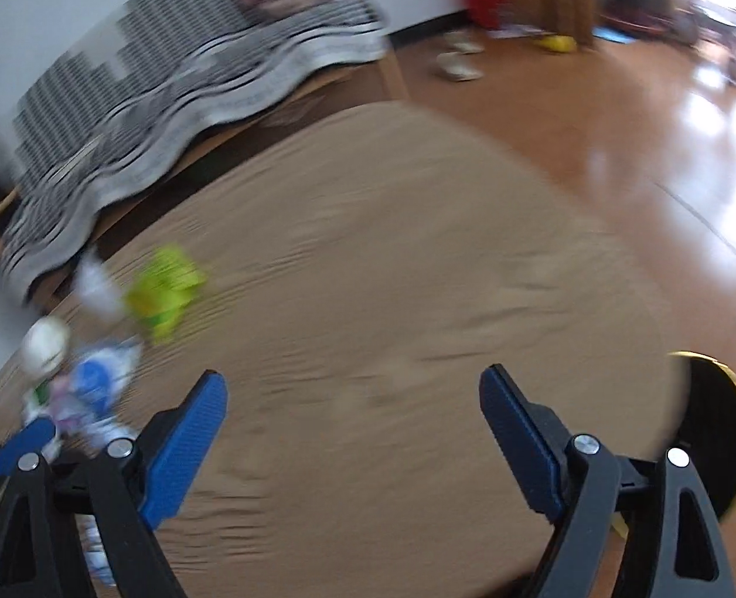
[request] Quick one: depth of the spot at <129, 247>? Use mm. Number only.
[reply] 443
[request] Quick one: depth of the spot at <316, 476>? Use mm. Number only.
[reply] 206
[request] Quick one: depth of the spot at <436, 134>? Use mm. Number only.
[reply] 355
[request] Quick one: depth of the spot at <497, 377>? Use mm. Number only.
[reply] 99
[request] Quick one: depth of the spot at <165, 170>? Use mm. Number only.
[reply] 908
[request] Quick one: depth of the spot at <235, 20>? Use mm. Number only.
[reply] 1051
